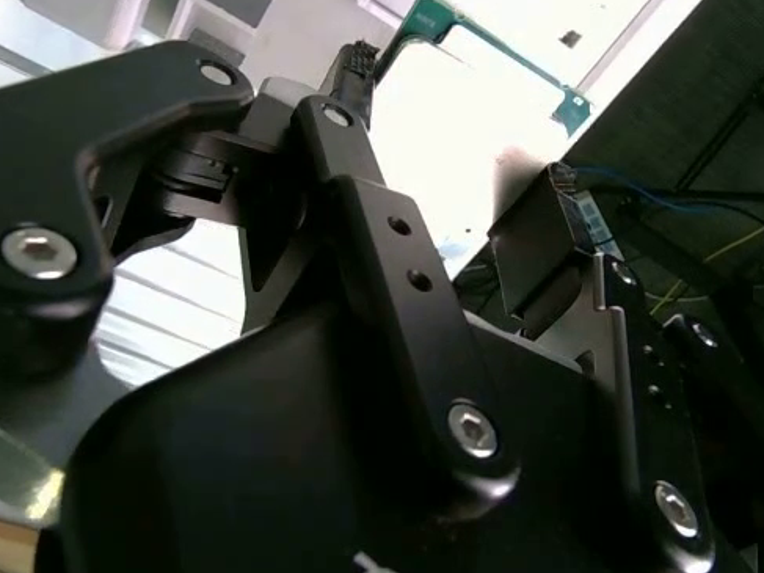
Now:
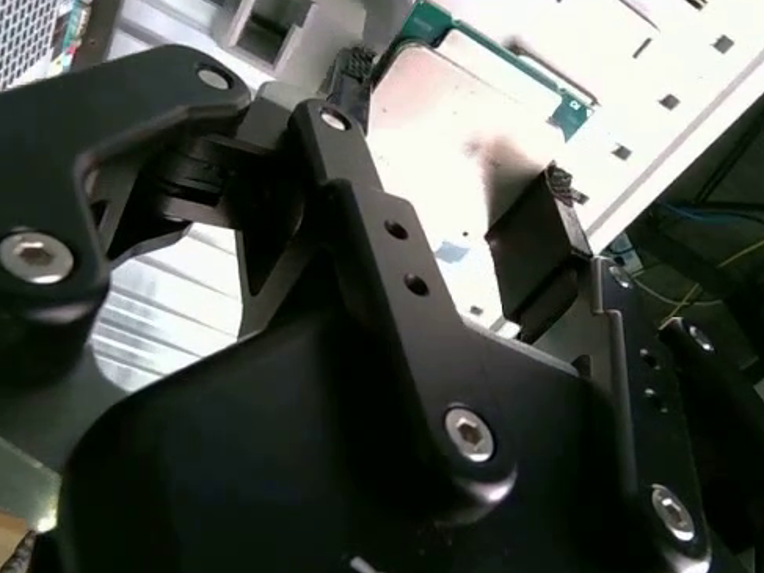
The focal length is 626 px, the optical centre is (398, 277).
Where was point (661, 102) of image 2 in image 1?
[561, 36]
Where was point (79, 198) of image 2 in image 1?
on the gripper
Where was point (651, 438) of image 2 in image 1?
on the gripper
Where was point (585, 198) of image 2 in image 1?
hidden
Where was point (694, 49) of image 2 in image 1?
out of view
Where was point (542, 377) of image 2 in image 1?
on the gripper
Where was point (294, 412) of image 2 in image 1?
on the gripper
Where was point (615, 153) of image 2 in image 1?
hidden
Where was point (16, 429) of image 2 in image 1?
on the gripper
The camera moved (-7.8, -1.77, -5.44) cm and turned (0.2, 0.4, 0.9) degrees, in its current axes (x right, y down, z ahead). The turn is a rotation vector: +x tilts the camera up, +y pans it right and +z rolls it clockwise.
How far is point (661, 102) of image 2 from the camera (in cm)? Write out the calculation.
Match in image 1: (561, 36)
Lens distortion: small
Without the rotation = (561, 36) rotated by (-0.2, -0.4, -0.9) degrees = (552, 36)
Parallax in x = 552 - 661 = -109 px
Pixels from centre = 552 - 398 = 154 px
Depth = (focal length · move right - pixels from centre · move ahead) / parallax = (626 · (-7.8) - 154 · (-5.44)) / (-109) = (-4882.8 - (-837.76)) / (-109) = -4045.04 / (-109) = 37.1 cm
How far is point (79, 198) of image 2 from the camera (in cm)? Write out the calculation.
Match in image 1: it moves with the camera, so can't triangulate
Estimated depth ≈ 7.2 cm
